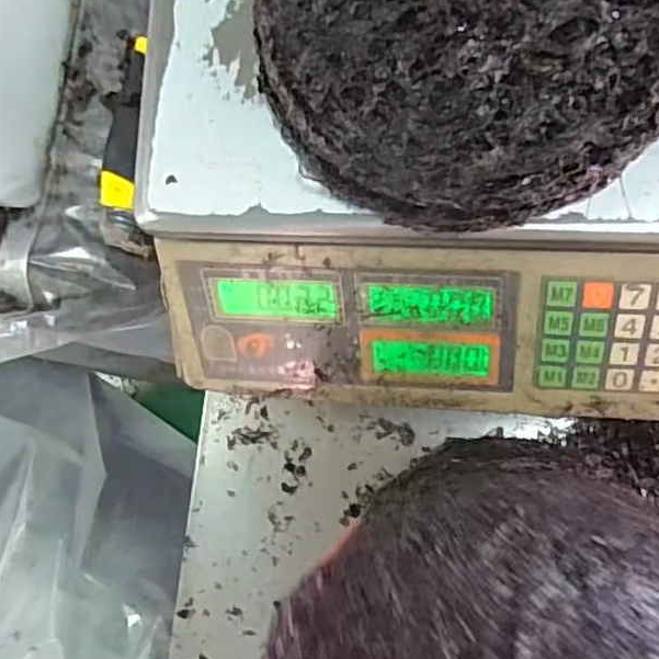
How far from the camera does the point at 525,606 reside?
22.9 centimetres

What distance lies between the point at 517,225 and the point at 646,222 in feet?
0.190

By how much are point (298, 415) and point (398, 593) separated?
1.127ft

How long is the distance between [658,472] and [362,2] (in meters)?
0.397

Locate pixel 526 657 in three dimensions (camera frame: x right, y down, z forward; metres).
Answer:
(0.071, 0.117, 0.225)

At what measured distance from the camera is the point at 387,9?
11.95 inches

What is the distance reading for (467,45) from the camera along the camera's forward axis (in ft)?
0.951

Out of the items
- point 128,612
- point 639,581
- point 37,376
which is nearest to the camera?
point 639,581

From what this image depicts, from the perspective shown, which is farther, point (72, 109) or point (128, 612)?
point (128, 612)

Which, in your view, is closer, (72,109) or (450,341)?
(450,341)

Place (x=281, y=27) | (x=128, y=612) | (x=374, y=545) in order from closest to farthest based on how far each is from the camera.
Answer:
(x=374, y=545) < (x=281, y=27) < (x=128, y=612)

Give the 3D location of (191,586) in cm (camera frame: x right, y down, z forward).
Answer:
(-11.4, 21.9, 57.7)

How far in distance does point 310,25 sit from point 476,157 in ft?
0.326

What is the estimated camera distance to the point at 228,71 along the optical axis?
34.9 centimetres

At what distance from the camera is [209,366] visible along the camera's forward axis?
0.405 meters

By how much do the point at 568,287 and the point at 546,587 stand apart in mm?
154

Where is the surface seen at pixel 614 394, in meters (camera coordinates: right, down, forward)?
(0.157, 0.036, 0.348)

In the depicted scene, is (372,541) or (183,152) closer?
(372,541)

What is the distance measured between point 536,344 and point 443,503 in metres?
0.127

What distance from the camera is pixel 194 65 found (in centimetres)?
35.3

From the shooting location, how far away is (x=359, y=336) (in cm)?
36.8

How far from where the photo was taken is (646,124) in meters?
0.269

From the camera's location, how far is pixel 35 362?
996 millimetres
